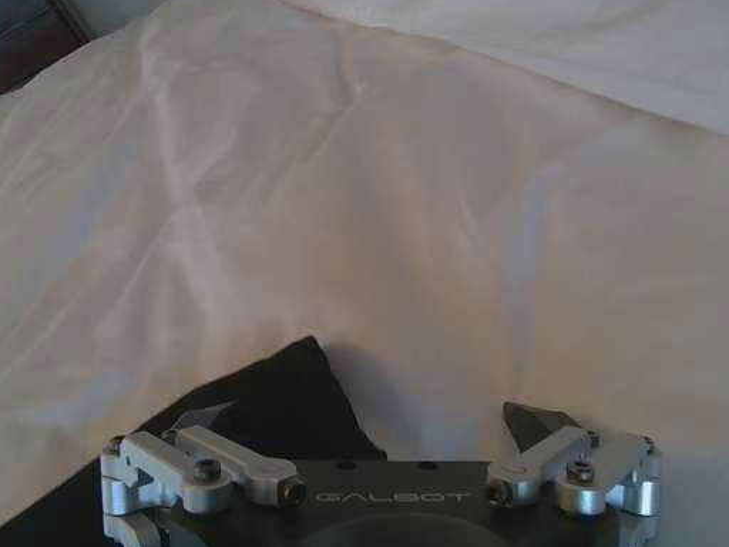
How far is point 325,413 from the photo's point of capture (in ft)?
0.739

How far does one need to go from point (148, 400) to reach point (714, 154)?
0.919 feet

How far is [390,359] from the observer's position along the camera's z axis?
230 millimetres

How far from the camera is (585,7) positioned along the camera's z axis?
0.293 metres

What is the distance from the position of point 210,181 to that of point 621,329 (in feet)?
1.029

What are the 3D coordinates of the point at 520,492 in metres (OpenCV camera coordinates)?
(0.032, 0.045, 0.113)

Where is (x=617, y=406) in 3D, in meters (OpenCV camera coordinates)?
(0.081, 0.043, 0.180)

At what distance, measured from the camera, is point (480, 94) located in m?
0.353

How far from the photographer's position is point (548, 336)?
8.18 inches

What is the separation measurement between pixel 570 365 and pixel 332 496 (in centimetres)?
11.3

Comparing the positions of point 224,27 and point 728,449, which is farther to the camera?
point 224,27

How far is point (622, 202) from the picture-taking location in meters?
0.238

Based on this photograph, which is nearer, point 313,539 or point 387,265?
point 313,539

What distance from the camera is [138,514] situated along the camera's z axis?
144 mm

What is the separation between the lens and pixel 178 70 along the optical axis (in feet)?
2.151

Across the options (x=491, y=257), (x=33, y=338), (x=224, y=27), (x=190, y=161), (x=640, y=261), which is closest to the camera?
(x=640, y=261)

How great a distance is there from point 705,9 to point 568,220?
0.327 feet

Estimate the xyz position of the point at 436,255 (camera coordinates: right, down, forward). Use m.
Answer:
(0.033, -0.008, 0.260)

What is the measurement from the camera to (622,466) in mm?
124

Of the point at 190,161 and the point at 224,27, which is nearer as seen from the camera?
the point at 190,161

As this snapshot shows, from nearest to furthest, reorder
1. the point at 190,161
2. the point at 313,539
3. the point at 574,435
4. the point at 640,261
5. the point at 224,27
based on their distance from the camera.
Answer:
1. the point at 313,539
2. the point at 574,435
3. the point at 640,261
4. the point at 190,161
5. the point at 224,27

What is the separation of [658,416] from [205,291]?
23.5 centimetres

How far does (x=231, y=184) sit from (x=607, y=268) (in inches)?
10.44
